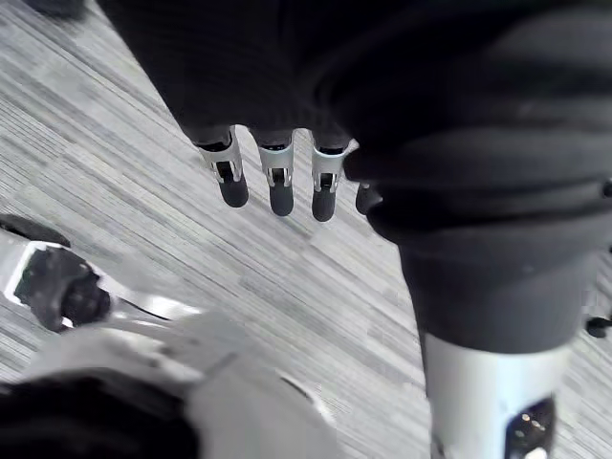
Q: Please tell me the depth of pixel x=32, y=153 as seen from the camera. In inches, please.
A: 18.5 in
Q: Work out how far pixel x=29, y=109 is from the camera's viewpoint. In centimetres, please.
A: 48.0 cm
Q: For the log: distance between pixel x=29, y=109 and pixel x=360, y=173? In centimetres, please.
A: 68.5 cm
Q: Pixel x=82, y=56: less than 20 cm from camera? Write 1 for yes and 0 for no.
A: 0
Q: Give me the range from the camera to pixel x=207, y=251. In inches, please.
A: 21.3 in
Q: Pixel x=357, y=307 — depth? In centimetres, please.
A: 63.1 cm
